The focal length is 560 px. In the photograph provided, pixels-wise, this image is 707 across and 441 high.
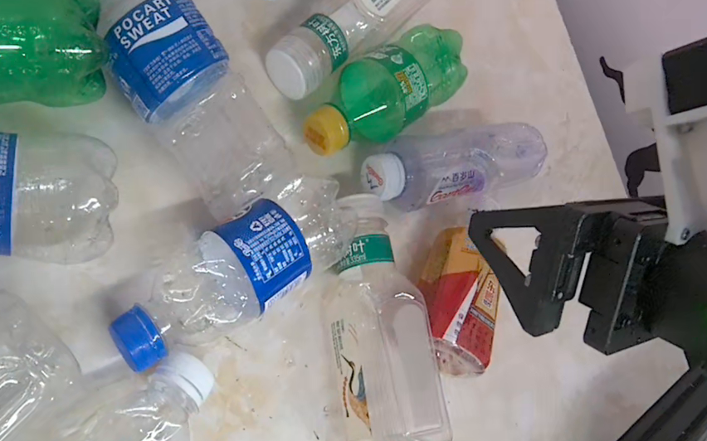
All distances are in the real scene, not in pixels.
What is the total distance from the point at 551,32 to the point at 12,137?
575mm

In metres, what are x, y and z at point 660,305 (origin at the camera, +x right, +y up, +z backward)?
(0.152, -0.039, -0.283)

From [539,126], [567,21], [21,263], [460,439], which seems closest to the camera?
[21,263]

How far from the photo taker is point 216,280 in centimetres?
30.2

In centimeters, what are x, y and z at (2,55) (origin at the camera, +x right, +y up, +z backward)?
(-17.1, 7.5, -26.2)

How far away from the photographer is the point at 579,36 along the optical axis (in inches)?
28.99

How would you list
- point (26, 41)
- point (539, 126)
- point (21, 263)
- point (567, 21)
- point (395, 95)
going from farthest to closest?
1. point (567, 21)
2. point (539, 126)
3. point (395, 95)
4. point (21, 263)
5. point (26, 41)

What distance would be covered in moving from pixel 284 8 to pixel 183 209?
0.588ft

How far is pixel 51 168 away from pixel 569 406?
46.8cm

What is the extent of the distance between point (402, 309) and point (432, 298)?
0.143ft

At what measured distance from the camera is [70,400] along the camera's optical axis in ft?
0.956

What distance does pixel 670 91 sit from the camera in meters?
0.280

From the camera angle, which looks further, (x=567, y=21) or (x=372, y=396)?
(x=567, y=21)

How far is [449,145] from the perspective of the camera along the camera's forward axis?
1.401 feet

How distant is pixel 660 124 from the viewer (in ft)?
0.931

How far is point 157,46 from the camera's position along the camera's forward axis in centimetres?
30.4

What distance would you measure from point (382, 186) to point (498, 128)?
0.128m

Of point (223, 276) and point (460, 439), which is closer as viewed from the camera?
point (223, 276)

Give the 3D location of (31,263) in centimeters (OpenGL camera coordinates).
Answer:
(-17.7, -2.2, -29.7)

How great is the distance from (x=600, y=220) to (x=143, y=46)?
255 millimetres

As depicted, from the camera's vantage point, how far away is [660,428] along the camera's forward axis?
0.583 meters

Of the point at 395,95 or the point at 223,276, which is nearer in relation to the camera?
the point at 223,276

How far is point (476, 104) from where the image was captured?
545 millimetres
